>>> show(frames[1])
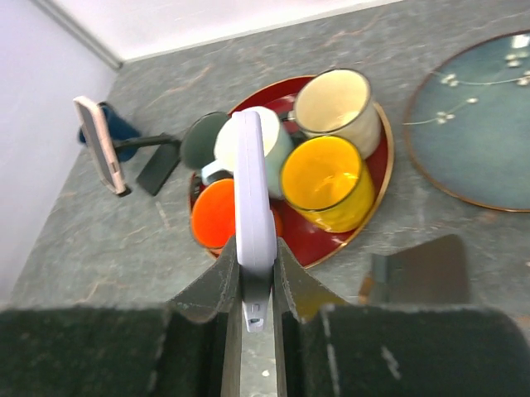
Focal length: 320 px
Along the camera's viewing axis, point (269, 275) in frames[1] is 4.3 in out.
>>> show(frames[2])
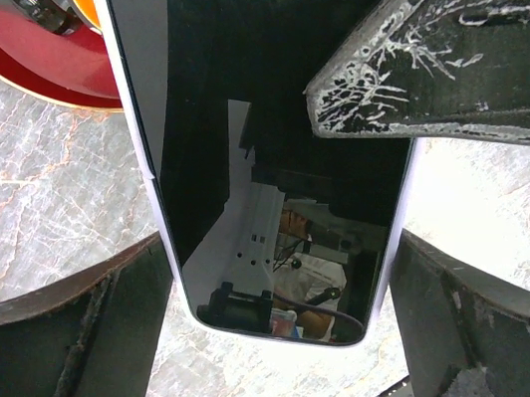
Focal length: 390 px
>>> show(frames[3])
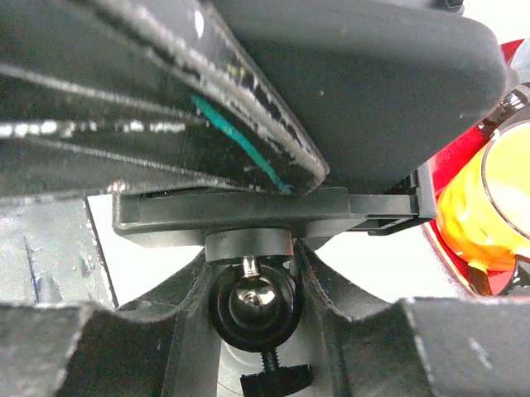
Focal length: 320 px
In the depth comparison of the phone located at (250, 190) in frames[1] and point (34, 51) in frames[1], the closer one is the phone located at (250, 190) in frames[1].
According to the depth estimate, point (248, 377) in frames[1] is 14.7 in from the camera.
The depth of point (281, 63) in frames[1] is 21.9 in.
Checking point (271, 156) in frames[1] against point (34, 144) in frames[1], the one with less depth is point (271, 156) in frames[1].
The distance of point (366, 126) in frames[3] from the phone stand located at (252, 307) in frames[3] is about 2.3 in.
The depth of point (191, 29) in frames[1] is 28.0 in.
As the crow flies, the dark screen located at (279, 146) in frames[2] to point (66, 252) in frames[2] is 10.3 in.
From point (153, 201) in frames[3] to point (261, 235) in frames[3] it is 1.2 in.
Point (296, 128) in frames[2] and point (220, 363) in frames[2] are 10.2 in apart.
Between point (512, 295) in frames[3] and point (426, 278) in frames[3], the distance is 3.0 in.
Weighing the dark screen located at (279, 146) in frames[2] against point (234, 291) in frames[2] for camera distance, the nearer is the dark screen located at (279, 146) in frames[2].
